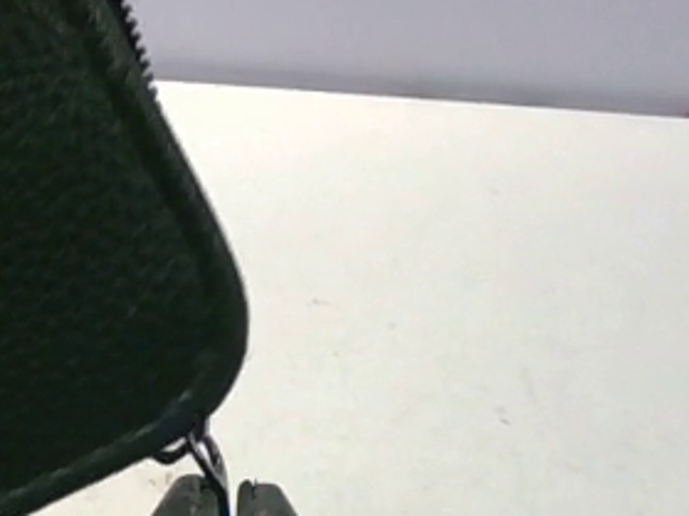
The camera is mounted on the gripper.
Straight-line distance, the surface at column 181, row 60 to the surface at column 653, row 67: 34.0 cm.
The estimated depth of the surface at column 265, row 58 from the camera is 81.1 cm.
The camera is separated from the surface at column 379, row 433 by 58.5 cm.
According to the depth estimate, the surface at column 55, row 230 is 11.8 cm from the camera.
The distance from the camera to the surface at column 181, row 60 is 83.0 cm.
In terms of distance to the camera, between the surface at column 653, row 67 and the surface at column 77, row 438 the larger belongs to the surface at column 653, row 67.
